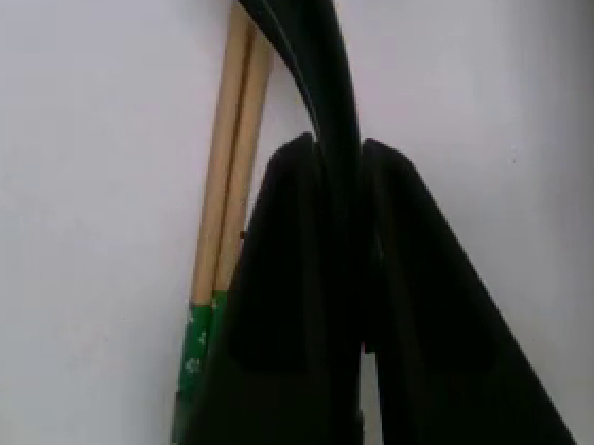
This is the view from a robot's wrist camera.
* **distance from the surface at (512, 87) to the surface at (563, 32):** 2.4cm
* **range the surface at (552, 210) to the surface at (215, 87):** 11.1cm
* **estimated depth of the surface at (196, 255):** 20.4cm
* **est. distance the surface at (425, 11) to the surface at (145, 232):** 10.7cm
